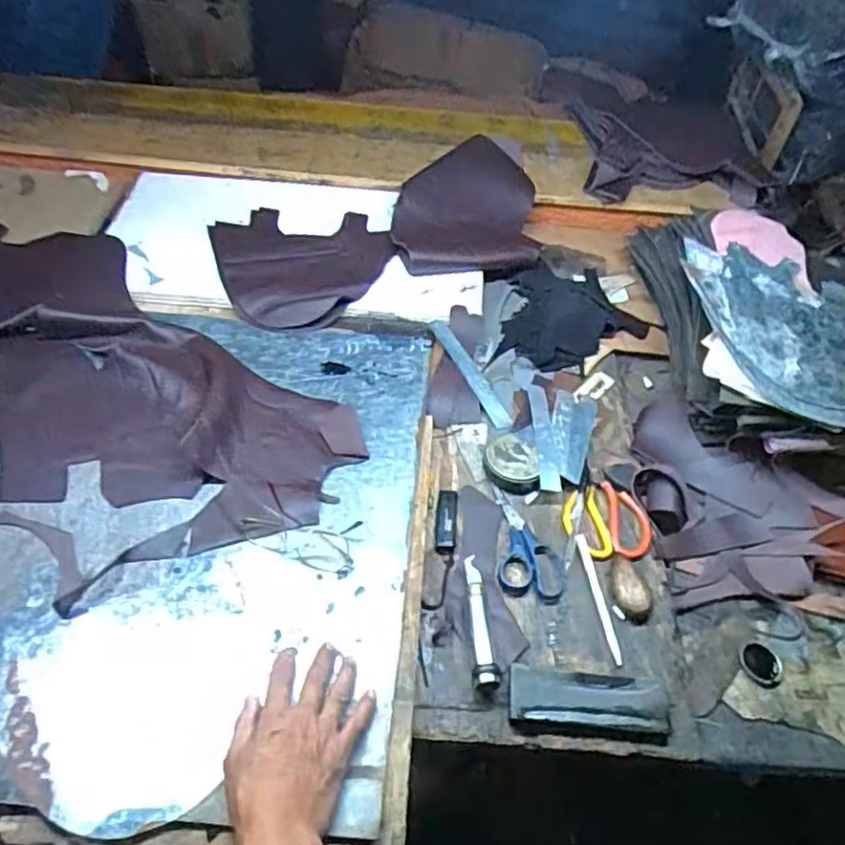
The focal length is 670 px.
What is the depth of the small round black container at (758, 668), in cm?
69.8
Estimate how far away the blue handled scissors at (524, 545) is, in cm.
75.6
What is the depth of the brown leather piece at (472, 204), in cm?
110.3
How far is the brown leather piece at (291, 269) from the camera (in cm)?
104.6
